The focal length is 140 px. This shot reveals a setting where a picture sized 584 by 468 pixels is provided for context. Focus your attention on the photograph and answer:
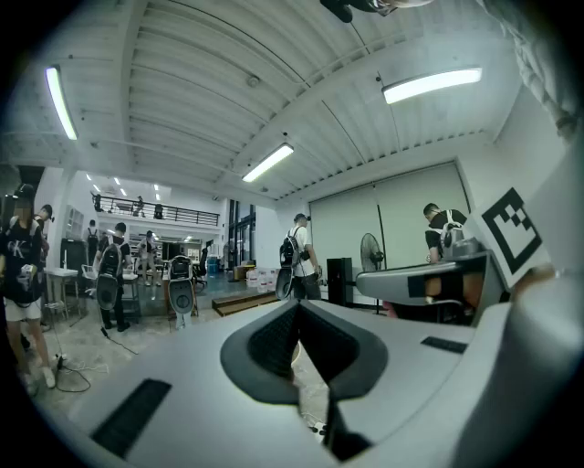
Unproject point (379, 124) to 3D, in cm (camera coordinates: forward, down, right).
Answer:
(151.3, -158.6, 126.0)

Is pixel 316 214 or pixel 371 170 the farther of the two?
pixel 316 214

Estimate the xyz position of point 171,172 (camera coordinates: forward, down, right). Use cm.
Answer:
(217.2, -126.3, -253.5)

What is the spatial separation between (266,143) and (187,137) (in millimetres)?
1252

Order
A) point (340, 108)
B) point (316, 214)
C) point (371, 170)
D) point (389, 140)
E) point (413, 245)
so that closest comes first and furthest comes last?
point (340, 108)
point (389, 140)
point (413, 245)
point (371, 170)
point (316, 214)

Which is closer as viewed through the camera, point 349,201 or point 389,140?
point 389,140

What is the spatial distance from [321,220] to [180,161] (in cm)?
338.1

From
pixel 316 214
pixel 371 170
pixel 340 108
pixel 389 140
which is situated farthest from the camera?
pixel 316 214

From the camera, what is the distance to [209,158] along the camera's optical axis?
2101 mm

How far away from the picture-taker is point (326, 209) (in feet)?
11.224

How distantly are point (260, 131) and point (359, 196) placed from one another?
2359 millimetres

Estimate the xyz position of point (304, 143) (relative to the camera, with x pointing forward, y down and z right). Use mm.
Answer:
(2013, -1450, 183)

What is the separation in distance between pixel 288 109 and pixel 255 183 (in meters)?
2.091

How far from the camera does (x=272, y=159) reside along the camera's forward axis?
6.185 feet

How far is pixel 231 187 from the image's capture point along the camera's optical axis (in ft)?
10.626

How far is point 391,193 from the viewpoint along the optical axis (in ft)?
7.886

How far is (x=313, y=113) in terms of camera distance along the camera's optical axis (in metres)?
1.446

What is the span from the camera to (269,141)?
75.04 inches

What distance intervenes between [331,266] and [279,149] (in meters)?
2.192

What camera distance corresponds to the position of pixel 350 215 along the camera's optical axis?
2.974 m

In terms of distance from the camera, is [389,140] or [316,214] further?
[316,214]

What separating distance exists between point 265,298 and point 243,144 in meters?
3.277

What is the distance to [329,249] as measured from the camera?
10.710 feet
